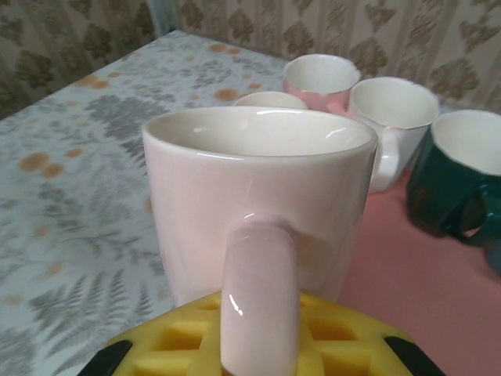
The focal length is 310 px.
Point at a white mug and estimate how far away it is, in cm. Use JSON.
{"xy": [280, 99], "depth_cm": 32.5}
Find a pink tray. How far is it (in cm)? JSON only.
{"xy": [430, 286], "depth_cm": 28.6}
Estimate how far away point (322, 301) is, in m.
0.080
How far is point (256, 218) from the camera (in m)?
0.079
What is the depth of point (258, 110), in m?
0.141
